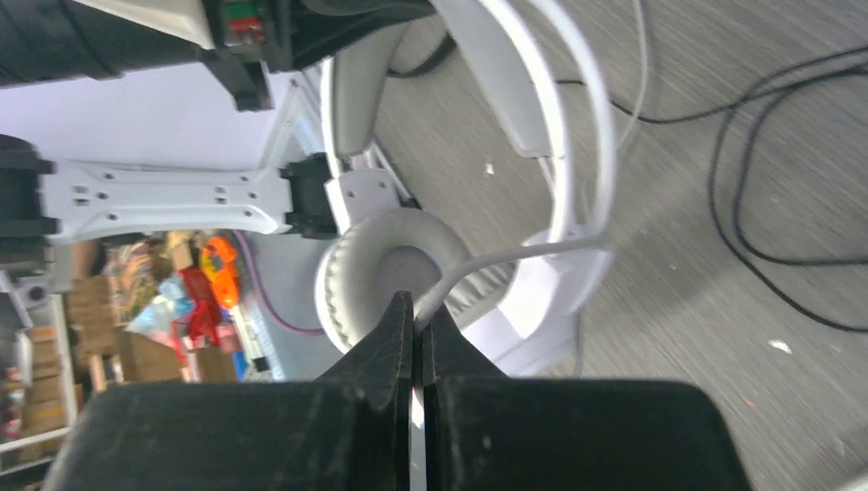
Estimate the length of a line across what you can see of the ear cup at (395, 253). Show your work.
True size ≈ 9.6 cm
Endpoints: (318, 312), (440, 220)
Apparent size = √((440 − 318)² + (312 − 220)²) = 153 px
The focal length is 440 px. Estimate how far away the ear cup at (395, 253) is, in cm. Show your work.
Depth = focal length × true size / apparent size = 440 × 9.6 / 153 = 27.6 cm
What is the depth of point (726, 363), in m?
0.317
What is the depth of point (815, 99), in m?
0.274
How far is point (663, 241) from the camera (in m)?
0.342
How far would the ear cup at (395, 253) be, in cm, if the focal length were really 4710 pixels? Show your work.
Depth = focal length × true size / apparent size = 4710 × 9.6 / 153 = 295.5 cm
